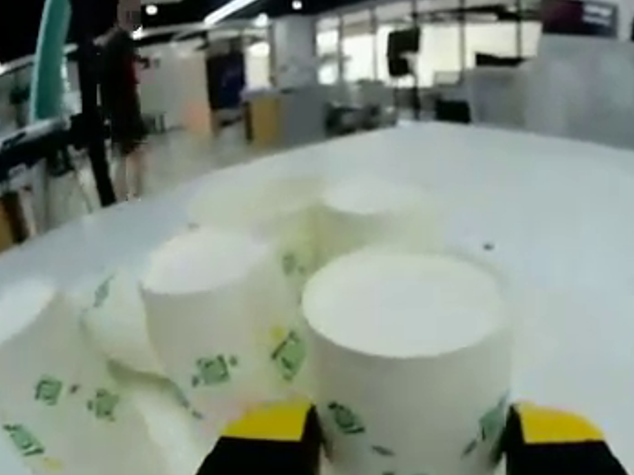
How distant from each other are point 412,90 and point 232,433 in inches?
209.75

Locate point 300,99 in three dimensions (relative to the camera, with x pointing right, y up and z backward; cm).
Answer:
(-27.3, 181.3, -493.1)

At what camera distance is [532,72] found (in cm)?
75.8

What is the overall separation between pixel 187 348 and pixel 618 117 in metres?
0.889

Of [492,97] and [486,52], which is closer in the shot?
[492,97]

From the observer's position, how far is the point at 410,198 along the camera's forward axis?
0.167m

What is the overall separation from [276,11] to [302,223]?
5.953 meters

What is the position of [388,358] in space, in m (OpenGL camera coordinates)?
(0.013, -0.023, -0.071)

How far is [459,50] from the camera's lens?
15.294 feet

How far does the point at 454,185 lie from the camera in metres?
0.440

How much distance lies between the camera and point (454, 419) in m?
0.073

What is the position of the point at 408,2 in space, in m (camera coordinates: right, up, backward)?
(1.131, 3.375, -4.711)

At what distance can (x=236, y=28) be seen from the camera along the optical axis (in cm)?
511.7

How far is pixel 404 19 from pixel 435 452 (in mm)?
5809

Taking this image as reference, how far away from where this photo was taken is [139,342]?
15.5 cm

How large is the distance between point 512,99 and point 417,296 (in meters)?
1.853

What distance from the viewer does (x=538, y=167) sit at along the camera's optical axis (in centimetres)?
49.1

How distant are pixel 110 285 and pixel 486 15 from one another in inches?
224.12

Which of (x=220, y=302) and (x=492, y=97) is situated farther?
(x=492, y=97)

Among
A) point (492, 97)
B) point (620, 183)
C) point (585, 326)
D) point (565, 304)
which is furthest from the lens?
point (492, 97)

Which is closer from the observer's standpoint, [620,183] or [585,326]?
[585,326]

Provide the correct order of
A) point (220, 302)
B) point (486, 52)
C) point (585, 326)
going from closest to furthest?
point (220, 302)
point (585, 326)
point (486, 52)

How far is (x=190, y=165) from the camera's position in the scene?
184.17 inches
